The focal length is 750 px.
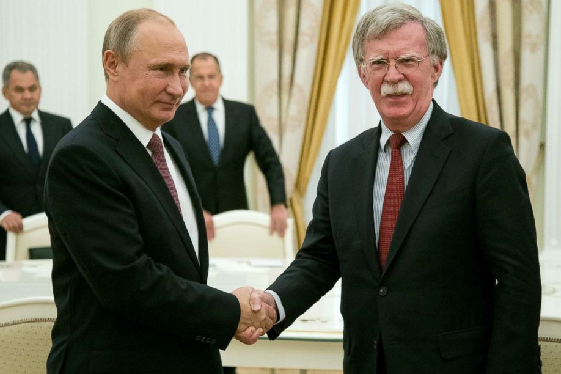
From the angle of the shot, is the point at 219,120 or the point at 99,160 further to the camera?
the point at 219,120

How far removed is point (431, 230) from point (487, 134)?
0.27m

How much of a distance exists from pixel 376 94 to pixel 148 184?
62 cm

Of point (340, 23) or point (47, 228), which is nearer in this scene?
point (47, 228)

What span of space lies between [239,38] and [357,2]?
0.95m

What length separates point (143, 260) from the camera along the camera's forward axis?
1757 mm

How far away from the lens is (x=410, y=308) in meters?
1.78

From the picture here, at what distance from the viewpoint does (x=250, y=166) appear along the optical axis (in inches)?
235

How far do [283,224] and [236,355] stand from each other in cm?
154

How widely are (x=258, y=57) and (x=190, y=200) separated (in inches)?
156

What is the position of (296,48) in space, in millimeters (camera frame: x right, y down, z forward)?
(126, -1075, 5818)

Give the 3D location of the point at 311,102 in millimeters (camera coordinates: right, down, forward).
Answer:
(242, -662, 5865)

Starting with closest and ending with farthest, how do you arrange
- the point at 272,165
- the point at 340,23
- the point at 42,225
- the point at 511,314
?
the point at 511,314 → the point at 42,225 → the point at 272,165 → the point at 340,23

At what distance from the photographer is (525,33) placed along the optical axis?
5.58m

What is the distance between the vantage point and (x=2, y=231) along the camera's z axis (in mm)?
4478

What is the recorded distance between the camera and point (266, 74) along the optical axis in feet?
19.0

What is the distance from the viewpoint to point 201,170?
4842mm

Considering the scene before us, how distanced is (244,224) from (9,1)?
10.3ft

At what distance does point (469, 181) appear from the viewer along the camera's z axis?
69.6 inches

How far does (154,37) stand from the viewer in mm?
1866

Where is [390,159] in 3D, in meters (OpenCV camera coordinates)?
(0.29, -0.07, 1.94)

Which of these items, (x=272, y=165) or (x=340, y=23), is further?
(x=340, y=23)

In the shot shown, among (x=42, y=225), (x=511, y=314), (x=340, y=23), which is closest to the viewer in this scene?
(x=511, y=314)
